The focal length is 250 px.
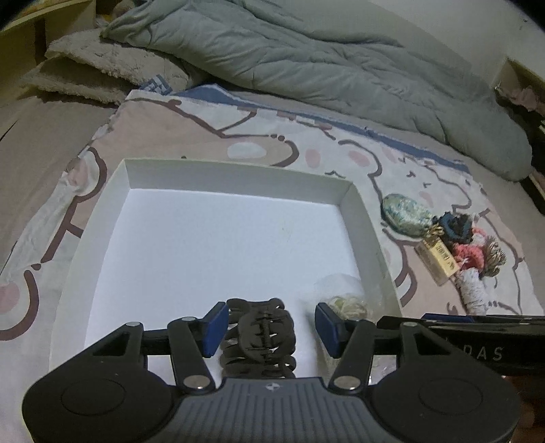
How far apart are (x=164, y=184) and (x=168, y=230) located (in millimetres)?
72

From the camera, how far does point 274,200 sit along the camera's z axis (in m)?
0.341

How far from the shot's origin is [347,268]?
305mm

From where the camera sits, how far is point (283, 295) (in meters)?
0.265

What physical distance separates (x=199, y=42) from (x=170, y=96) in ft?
0.600

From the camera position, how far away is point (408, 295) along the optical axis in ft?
0.977

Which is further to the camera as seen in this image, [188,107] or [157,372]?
[188,107]

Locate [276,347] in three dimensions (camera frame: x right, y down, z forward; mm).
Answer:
(3, 75, 186)

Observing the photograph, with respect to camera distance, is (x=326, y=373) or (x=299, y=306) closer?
(x=326, y=373)

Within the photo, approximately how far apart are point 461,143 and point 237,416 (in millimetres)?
1042

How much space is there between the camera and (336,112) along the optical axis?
2.004 feet

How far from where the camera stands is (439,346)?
0.236ft

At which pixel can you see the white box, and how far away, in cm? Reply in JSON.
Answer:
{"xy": [238, 177], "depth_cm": 31.5}

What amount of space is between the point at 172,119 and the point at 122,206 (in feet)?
0.677

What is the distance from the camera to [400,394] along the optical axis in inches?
2.00

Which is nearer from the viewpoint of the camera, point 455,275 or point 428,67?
point 455,275

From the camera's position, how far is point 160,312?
0.226m

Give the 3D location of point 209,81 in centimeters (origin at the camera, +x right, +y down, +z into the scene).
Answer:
(-16.9, -45.1, 56.3)
